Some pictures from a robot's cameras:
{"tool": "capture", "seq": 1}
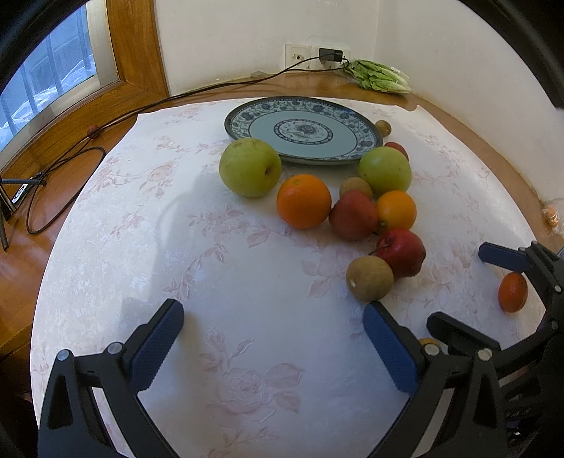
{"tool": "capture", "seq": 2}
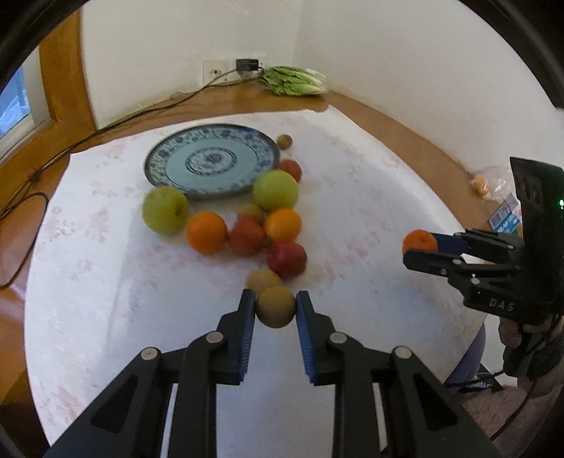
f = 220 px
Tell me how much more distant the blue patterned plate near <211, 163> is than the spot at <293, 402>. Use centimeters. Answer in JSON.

{"result_cm": 13.5}

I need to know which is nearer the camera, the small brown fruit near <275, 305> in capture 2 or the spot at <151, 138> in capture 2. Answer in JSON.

{"result": "small brown fruit near <275, 305> in capture 2"}

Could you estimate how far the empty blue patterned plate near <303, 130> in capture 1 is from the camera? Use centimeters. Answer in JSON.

{"result_cm": 22.4}

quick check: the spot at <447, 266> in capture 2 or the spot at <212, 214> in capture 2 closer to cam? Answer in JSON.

{"result": "spot at <447, 266> in capture 2"}

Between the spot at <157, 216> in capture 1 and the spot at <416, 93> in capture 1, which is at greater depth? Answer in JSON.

{"result": "spot at <416, 93> in capture 1"}

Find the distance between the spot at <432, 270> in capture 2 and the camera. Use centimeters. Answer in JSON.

{"result_cm": 13.6}

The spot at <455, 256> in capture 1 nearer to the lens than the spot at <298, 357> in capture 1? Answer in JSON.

{"result": false}

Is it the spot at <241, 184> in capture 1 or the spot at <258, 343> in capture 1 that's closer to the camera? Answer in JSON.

{"result": "spot at <258, 343> in capture 1"}

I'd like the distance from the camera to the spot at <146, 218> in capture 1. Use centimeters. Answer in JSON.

{"result_cm": 15.2}

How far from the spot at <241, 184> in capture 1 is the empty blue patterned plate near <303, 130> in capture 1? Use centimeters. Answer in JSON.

{"result_cm": 13.3}

